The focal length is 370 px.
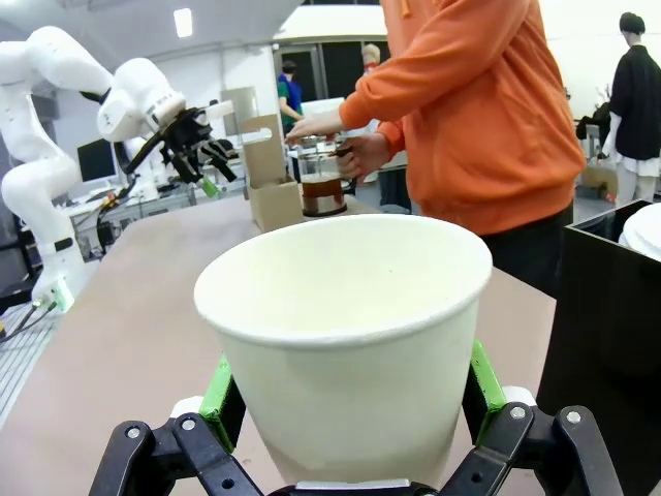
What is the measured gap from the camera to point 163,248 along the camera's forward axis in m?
0.732

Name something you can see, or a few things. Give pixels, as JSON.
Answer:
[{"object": "glass pot", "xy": [322, 188]}, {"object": "cup", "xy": [352, 319]}]

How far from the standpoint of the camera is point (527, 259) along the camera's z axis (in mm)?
583

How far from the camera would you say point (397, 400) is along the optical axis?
0.076 metres

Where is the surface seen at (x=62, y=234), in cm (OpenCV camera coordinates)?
(-66.8, -5.5, 77.0)

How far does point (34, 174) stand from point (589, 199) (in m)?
4.813

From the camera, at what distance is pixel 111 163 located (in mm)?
2688

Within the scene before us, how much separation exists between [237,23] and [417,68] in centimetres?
509.0

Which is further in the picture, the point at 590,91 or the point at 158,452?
the point at 590,91

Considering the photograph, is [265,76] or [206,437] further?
[265,76]

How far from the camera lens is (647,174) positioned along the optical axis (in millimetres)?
1694

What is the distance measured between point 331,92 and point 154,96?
5.975 m

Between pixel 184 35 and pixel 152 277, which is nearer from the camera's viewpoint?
pixel 152 277

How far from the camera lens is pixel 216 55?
17.873 feet

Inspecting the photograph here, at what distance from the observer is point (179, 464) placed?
0.088 meters

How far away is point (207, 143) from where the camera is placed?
0.720 meters

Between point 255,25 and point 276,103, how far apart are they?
4.974 ft

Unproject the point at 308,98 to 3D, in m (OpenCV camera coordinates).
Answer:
(-0.383, -2.670, 6.019)
